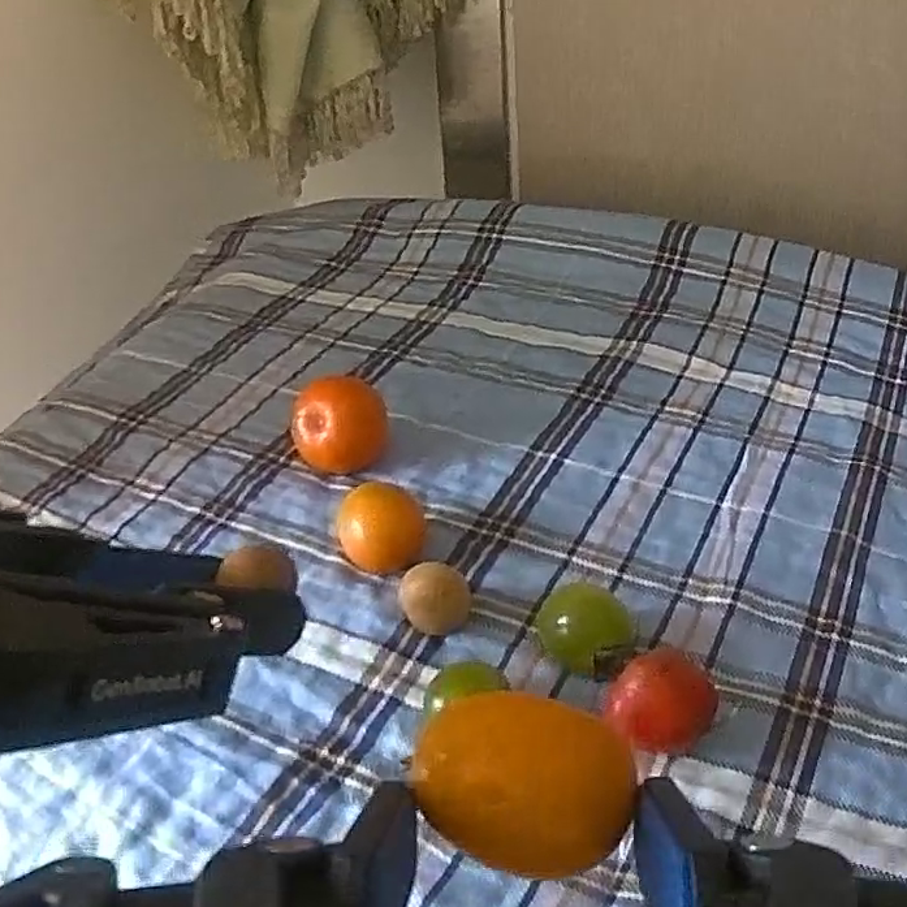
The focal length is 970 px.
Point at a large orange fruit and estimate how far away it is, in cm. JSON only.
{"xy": [521, 780], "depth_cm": 13.4}
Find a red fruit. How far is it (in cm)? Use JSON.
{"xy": [659, 703], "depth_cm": 26.2}
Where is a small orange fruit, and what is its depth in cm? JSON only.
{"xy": [341, 415], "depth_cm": 36.7}
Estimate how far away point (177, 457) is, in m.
0.396
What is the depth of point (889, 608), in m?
0.317
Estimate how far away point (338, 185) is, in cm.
69.0
